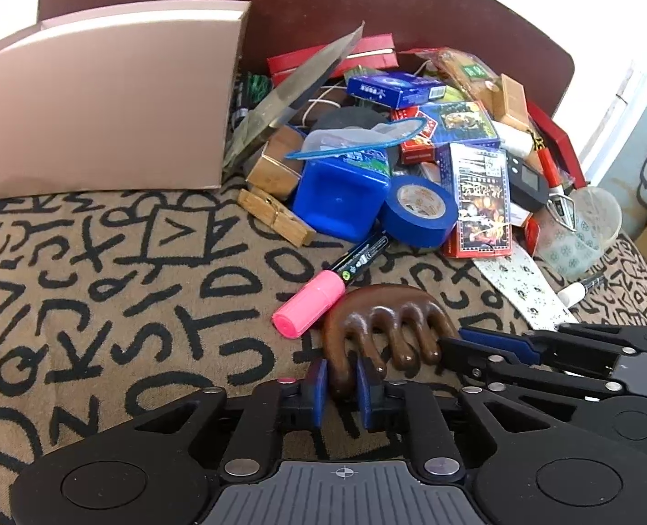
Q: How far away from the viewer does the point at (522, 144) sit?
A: 29.0 centimetres
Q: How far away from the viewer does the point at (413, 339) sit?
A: 18.7 centimetres
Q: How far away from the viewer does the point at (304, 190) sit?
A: 21.7 centimetres
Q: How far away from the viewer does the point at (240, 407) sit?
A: 8.9 centimetres
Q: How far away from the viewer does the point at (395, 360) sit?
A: 17.3 centimetres
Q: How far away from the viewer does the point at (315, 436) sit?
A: 13.5 centimetres
